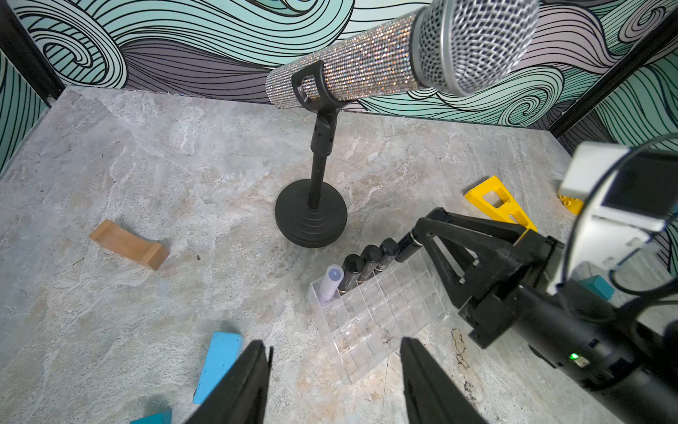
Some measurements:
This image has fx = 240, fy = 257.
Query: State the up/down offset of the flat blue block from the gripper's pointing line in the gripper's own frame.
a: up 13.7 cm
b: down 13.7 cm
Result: b
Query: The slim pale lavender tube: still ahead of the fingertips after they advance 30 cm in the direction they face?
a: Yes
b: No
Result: b
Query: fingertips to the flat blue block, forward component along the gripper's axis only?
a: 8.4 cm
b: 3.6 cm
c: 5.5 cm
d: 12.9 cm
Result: a
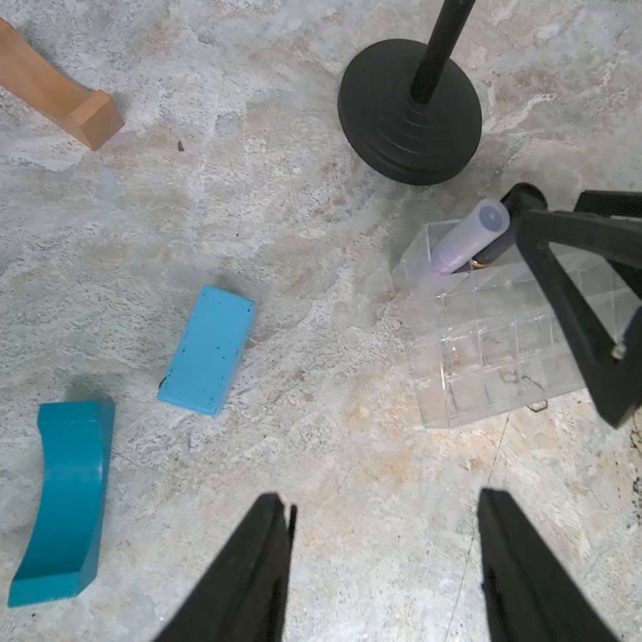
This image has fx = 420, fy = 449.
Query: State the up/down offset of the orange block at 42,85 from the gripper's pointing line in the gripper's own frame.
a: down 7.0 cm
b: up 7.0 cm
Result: b
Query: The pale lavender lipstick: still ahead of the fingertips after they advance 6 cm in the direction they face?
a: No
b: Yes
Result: b
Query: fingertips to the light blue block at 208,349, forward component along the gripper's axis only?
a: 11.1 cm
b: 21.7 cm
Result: a
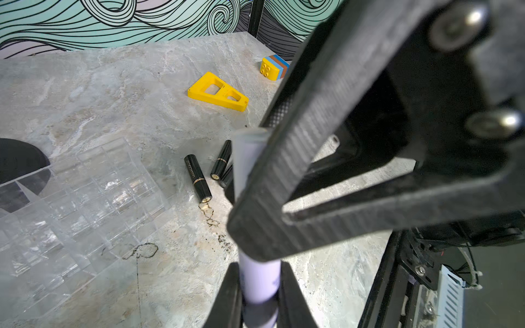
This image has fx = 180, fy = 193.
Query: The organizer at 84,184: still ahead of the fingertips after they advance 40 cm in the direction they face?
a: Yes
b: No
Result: b
